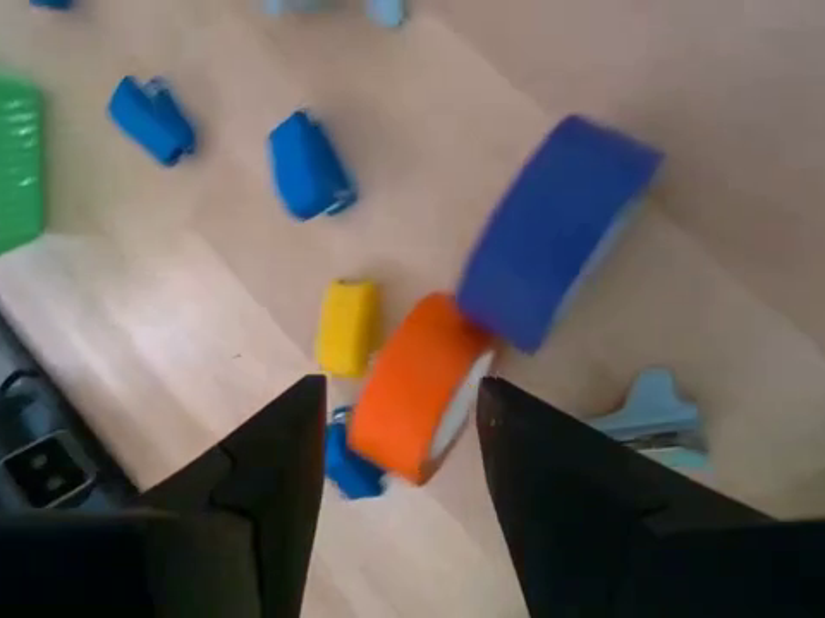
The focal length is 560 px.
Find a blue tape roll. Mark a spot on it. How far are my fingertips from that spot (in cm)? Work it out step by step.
Where the fingertips would meet: pixel (411, 405), depth ≈ 10.9 cm
Blue tape roll: pixel (586, 177), depth ≈ 12.9 cm
Forward = object depth - fingertip depth = 12.9 - 10.9 = 2.0 cm
Right of the fingertips ≈ 4.3 cm
Down from the fingertips ≈ -4.9 cm
Total distance = sqrt(forward^2 + right^2 + down^2) = sqrt(2.0^2 + 4.3^2 + (-4.9)^2) = 6.8 cm
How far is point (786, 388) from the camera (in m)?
0.158
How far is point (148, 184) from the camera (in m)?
0.272
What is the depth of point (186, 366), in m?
0.298
